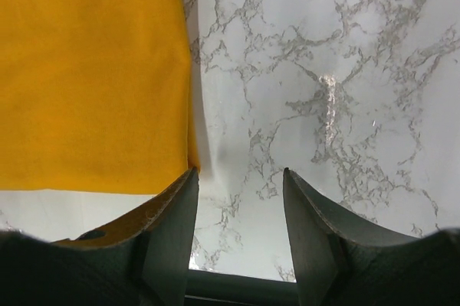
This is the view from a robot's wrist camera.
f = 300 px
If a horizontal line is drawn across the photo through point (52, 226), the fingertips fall above it.
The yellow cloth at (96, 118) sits 8.9 cm from the gripper's fingertips.
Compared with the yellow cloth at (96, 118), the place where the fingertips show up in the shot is lower.
